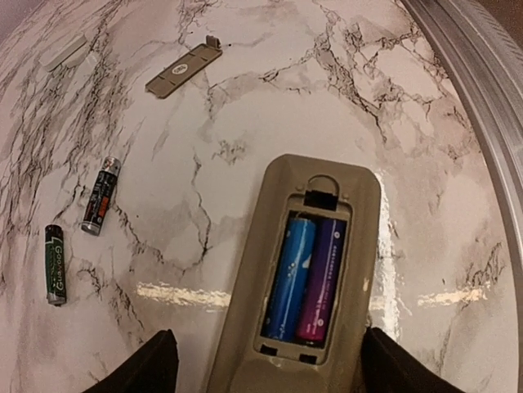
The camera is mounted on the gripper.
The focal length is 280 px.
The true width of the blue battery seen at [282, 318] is 1 centimetre.
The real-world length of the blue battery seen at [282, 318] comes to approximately 4 centimetres.
